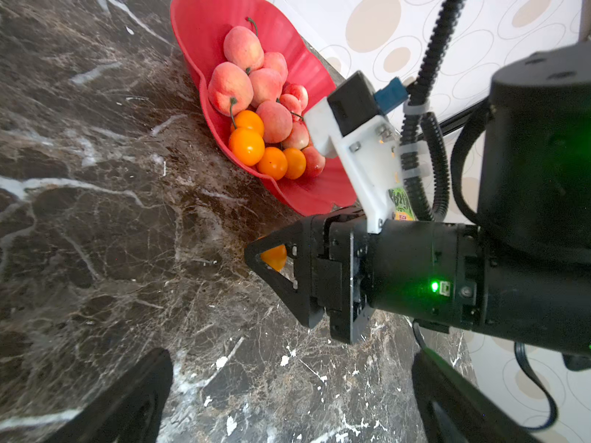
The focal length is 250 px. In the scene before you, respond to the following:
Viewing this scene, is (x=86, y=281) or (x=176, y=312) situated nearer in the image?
(x=86, y=281)

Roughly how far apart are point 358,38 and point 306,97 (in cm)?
28.7

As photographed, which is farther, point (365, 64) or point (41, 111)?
point (365, 64)

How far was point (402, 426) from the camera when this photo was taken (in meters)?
0.327

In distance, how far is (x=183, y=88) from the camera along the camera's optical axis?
0.759 ft

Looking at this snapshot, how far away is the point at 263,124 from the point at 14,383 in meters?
0.235

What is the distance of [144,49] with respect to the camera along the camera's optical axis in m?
0.214

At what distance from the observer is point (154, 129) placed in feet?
0.652

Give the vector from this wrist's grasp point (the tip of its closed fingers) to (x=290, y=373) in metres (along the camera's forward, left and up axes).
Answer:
(0.130, 0.003, -0.078)

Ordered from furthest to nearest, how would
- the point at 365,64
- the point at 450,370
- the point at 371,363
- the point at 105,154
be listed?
the point at 365,64 > the point at 371,363 > the point at 105,154 > the point at 450,370

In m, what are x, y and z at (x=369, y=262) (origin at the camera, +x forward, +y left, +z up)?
(0.150, -0.045, -0.023)

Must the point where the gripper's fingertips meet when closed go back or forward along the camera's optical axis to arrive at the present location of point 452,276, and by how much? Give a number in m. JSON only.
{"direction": "forward", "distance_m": 0.033}

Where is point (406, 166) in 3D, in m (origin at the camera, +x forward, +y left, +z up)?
(0.154, -0.068, 0.032)

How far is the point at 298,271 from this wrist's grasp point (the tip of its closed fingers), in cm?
6.7

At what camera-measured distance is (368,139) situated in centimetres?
16.0

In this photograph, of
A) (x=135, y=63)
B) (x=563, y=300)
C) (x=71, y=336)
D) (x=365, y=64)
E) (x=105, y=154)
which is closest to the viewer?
(x=563, y=300)

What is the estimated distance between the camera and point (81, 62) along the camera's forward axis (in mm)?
174

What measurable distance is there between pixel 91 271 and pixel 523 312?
0.740 ft

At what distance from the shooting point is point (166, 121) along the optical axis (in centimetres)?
20.9

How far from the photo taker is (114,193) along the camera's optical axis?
16.5 centimetres

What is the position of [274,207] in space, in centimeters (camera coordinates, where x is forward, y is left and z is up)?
(27.3, 2.3, 1.5)

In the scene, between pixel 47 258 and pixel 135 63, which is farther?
pixel 135 63

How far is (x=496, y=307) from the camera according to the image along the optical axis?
119 millimetres

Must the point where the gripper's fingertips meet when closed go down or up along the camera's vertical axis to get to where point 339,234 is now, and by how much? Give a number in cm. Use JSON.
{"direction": "up", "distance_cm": 4.4}

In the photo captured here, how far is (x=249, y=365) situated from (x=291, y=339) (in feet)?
0.165

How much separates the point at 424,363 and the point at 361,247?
0.210 ft

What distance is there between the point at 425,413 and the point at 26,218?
20.7 centimetres
